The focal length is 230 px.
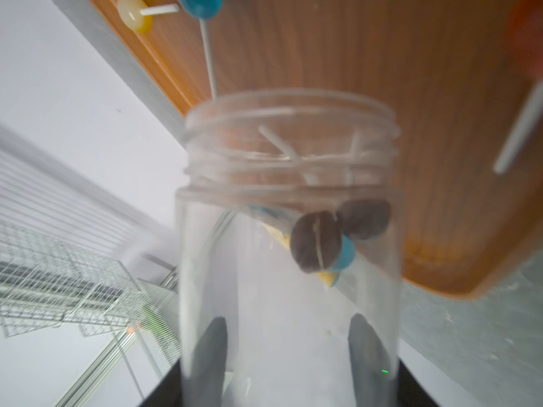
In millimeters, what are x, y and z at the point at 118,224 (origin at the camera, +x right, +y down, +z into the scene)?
(-350, 44, 543)

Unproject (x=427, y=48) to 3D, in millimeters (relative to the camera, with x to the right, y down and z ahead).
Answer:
(33, -31, 46)

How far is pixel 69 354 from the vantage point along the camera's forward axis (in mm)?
614

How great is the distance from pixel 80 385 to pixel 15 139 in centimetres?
63.8

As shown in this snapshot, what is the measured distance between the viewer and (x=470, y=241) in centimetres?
8.3

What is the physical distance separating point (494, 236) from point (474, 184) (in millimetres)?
24

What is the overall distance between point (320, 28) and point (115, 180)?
21.67 inches

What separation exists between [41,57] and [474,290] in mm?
533

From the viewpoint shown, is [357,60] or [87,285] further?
[87,285]

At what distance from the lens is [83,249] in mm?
508

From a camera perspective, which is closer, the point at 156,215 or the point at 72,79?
the point at 72,79

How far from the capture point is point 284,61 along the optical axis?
0.079 metres

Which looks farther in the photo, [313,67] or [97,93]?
[97,93]

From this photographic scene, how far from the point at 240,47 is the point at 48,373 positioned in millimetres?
865

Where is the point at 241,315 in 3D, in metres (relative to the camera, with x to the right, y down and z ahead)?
(-0.006, 0.023, 0.050)

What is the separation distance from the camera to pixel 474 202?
0.068m

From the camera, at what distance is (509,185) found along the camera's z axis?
0.056 meters

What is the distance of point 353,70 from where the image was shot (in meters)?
0.063

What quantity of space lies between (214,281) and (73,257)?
604 mm

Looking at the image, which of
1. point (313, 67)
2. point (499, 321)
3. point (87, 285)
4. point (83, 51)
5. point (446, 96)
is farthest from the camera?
point (87, 285)

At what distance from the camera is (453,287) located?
99 mm

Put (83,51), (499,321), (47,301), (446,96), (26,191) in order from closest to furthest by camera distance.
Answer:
(446,96) < (499,321) < (83,51) < (26,191) < (47,301)

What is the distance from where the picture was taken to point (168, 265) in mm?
710
